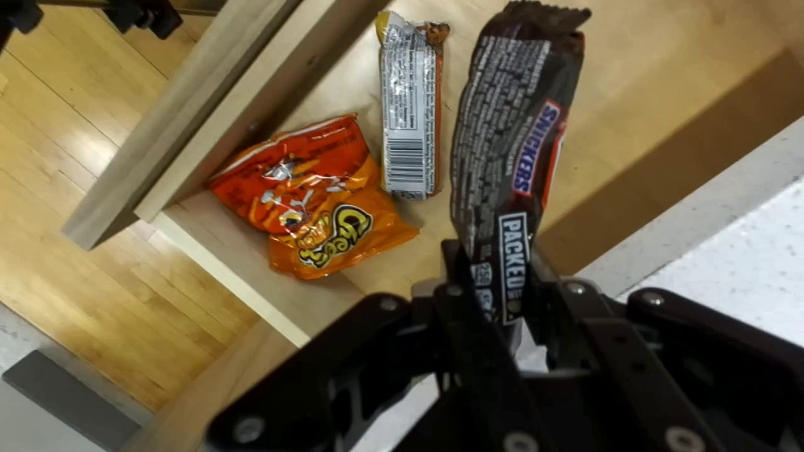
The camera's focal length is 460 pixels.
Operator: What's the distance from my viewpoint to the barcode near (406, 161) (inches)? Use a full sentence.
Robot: Seen from the camera, the barcode near (406, 161) lies at a depth of 12.6 in.
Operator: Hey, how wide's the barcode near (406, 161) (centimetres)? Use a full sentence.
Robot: Edge to edge, the barcode near (406, 161) spans 2.6 cm.
